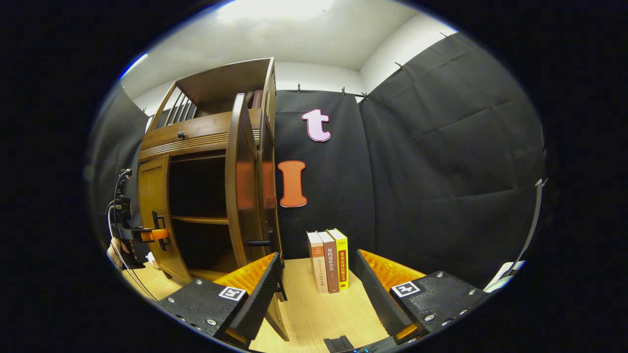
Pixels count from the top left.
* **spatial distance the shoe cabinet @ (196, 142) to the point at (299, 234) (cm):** 83.8
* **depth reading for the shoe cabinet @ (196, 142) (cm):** 38.7
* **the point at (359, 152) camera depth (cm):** 112.6
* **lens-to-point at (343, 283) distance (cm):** 48.3
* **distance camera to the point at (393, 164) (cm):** 97.0
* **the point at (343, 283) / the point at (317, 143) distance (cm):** 96.9
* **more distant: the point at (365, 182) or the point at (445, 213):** point at (365, 182)
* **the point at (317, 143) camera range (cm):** 108.5
